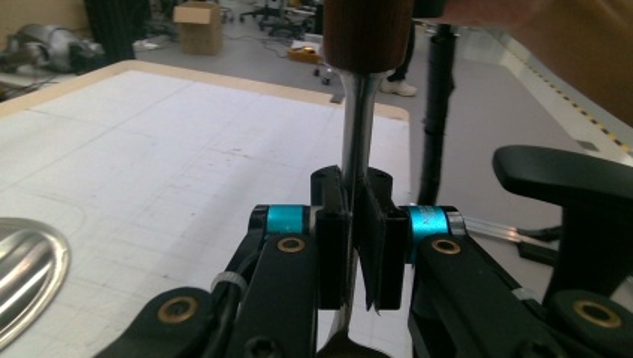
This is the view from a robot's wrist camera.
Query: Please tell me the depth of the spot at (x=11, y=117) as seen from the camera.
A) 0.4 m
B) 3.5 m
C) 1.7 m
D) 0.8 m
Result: A
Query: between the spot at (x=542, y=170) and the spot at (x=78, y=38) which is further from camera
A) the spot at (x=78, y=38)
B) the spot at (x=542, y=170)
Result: A
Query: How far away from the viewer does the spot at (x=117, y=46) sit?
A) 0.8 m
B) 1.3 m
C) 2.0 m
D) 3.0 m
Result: B
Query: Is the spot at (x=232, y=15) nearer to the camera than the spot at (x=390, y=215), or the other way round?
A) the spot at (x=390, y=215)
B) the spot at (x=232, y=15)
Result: A
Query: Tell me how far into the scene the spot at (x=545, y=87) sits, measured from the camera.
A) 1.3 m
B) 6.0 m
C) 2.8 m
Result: C
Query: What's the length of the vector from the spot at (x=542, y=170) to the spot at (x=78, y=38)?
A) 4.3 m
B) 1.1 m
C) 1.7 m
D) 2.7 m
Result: D
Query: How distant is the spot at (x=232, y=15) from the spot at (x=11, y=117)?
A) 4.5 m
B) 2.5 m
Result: A
